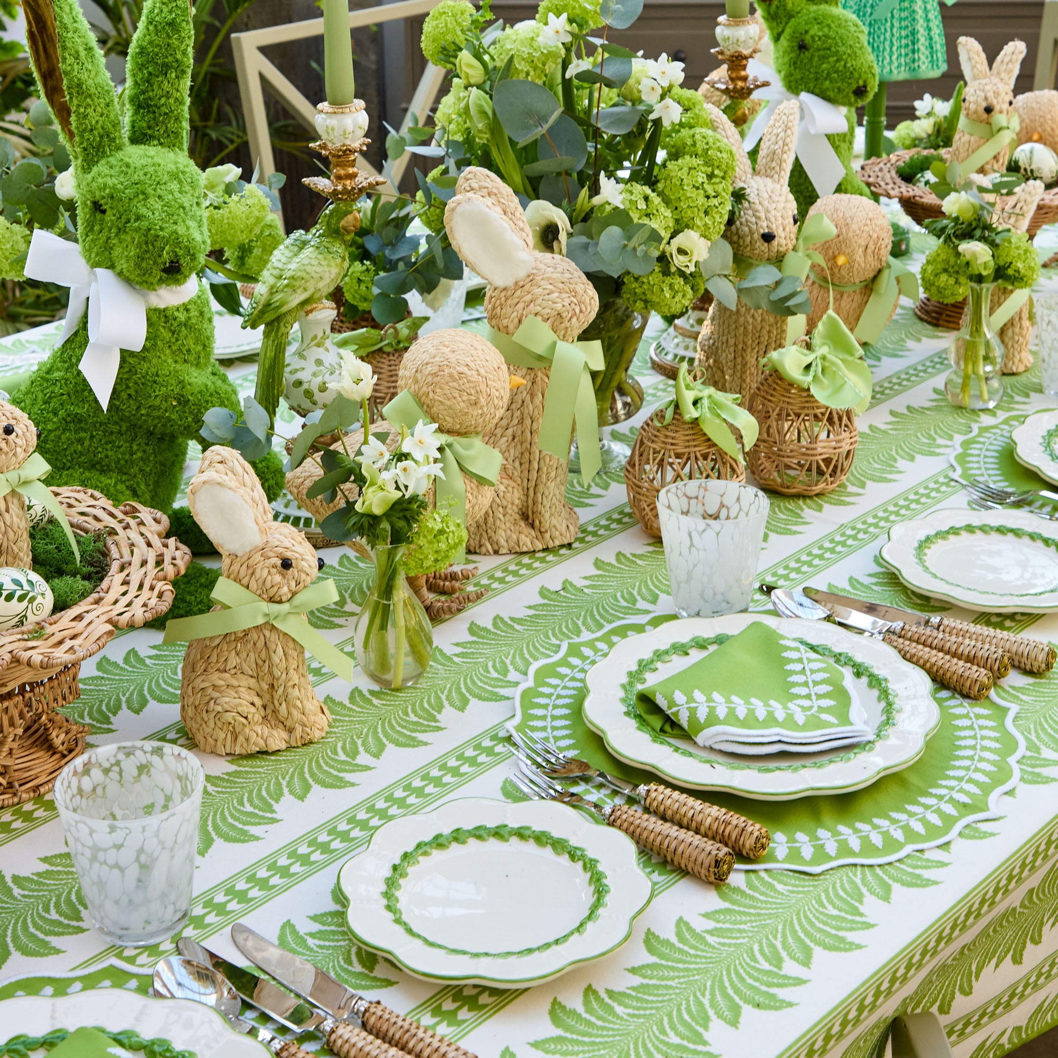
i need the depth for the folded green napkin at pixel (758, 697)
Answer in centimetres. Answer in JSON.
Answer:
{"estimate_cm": 148.8}
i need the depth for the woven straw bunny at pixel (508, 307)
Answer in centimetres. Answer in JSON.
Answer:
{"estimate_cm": 169.6}
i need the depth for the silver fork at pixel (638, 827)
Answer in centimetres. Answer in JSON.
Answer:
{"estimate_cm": 139.0}
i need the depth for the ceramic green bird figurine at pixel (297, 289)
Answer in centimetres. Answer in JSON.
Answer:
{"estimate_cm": 173.7}
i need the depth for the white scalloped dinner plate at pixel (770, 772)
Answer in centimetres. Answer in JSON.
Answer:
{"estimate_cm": 142.9}
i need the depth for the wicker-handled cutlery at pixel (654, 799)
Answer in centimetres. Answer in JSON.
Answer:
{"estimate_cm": 140.6}
